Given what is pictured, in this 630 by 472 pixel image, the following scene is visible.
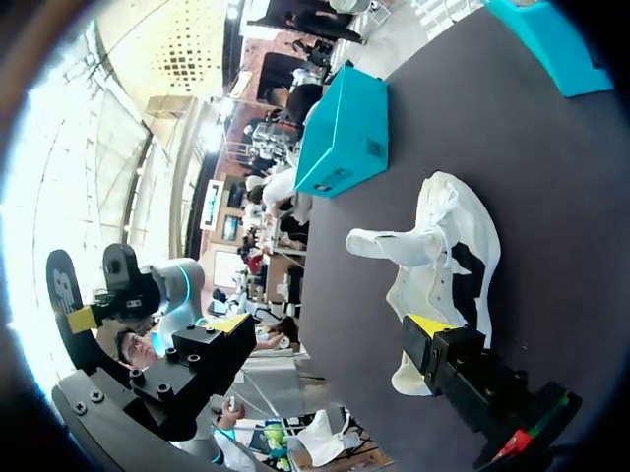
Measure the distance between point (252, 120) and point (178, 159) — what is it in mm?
2601

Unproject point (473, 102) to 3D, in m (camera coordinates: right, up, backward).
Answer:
(0.235, 0.226, -0.216)

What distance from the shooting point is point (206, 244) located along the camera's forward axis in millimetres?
5948

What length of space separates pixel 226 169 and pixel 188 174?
1341mm

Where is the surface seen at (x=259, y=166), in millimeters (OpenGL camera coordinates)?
(-1918, 2066, -5198)

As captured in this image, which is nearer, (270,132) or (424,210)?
(424,210)

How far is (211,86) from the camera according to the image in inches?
164.06

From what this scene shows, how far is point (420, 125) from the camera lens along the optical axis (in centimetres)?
34.3

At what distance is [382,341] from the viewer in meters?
0.38

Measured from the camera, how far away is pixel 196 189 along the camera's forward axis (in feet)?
18.76

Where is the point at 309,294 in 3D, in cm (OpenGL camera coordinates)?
(-8.4, -22.3, -85.8)

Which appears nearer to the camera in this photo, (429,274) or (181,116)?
(429,274)

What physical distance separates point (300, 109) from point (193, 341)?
1876 mm

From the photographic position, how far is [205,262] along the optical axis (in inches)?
234.31

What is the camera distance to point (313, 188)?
66.6 centimetres

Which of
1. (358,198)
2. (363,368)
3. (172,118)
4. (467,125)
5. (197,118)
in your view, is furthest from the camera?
(197,118)

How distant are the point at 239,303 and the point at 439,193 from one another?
2953 millimetres

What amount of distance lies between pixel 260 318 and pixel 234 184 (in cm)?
474.8

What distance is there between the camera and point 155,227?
4.59 meters

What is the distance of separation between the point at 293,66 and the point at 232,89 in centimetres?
202.2

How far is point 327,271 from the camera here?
2.332ft

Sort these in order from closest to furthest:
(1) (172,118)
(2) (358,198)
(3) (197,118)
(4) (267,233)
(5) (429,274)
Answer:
(5) (429,274) < (2) (358,198) < (4) (267,233) < (1) (172,118) < (3) (197,118)

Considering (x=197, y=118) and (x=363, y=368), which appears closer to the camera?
(x=363, y=368)
